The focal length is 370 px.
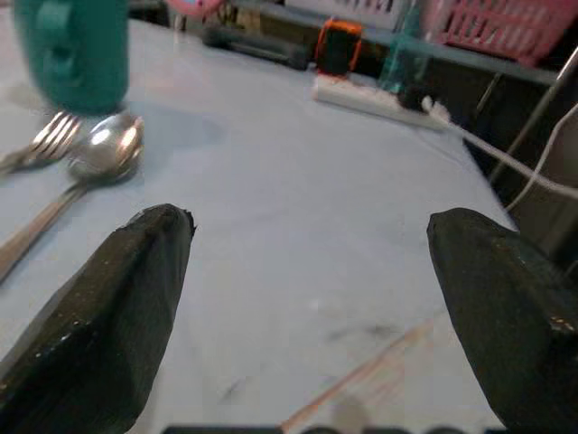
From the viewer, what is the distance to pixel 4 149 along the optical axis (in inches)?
9.05

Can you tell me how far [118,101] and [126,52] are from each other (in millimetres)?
41

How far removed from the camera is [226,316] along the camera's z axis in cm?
15.3

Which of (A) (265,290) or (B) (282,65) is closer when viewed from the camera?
(A) (265,290)

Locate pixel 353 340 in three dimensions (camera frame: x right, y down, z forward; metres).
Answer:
(0.028, 0.056, 0.156)

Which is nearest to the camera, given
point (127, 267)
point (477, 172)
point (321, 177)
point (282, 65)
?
point (127, 267)

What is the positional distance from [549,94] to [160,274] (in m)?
0.784

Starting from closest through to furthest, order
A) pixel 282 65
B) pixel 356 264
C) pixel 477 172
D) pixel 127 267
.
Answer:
pixel 127 267 → pixel 356 264 → pixel 477 172 → pixel 282 65

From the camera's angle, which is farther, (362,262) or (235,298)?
(362,262)

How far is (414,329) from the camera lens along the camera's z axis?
167 mm

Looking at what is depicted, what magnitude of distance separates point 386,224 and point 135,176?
16.8cm

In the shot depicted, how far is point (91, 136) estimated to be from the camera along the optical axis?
0.226m

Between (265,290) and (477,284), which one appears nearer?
(477,284)

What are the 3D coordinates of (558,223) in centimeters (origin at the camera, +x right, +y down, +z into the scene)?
(45.6, 2.2, 60.6)

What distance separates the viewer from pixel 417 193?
301mm

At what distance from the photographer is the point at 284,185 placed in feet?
0.869

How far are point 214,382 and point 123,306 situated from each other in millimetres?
79

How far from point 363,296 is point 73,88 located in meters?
0.259

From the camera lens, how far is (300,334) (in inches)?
6.02

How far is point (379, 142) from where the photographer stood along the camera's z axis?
1.308 ft

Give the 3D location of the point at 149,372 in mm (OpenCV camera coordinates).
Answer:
(-28, 32, 72)

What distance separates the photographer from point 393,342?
15.9cm

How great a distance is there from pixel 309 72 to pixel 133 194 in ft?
1.591
